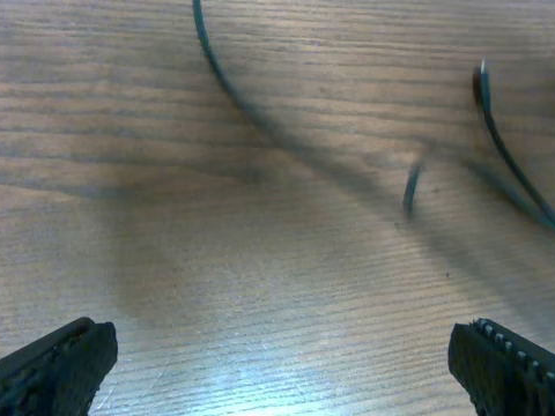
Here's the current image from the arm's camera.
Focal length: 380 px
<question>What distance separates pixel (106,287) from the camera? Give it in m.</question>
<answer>0.197 m</answer>
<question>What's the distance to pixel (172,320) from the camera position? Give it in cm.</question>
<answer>20.0 cm</answer>
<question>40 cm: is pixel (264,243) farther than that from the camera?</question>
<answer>no</answer>
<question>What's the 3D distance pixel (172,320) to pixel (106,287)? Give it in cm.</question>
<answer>3.8 cm</answer>
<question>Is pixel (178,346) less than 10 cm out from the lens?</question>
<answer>no</answer>
